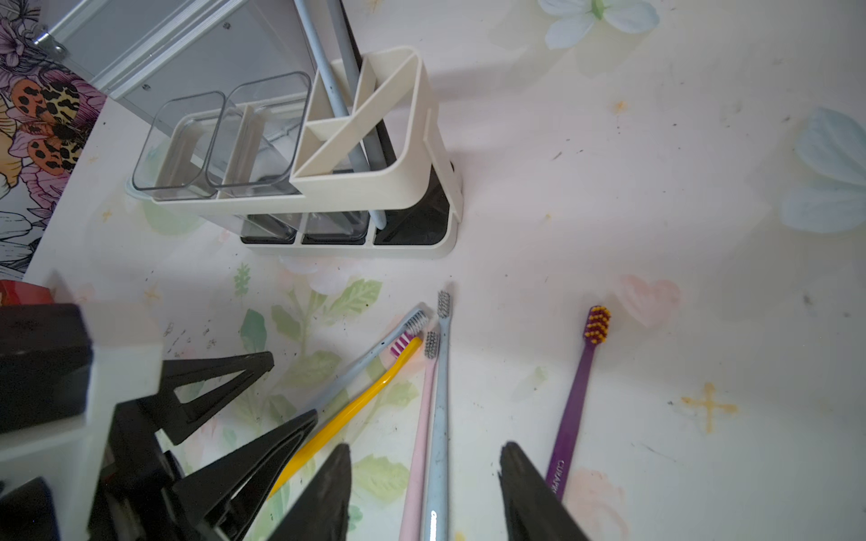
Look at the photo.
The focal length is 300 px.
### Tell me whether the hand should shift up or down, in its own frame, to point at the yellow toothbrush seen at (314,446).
Down.

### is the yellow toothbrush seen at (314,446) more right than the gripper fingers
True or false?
False.

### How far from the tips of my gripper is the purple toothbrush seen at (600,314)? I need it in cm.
15.8 cm.

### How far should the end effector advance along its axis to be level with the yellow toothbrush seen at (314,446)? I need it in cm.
10.0 cm.

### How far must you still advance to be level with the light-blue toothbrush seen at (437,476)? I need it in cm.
7.1 cm.

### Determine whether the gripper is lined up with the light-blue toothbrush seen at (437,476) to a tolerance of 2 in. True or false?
False.

